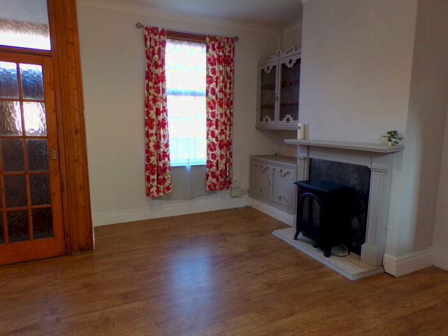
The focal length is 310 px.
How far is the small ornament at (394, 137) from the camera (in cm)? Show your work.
Edges: (387, 131), (398, 144)
Physical size: about 14.5 cm
Size in pixels = sqrt((398 - 387)^2 + (144 - 131)^2) = 17 px
Depth = focal length * physical size / size in pixels = 310 * 14.5 / 17 = 264.4 cm
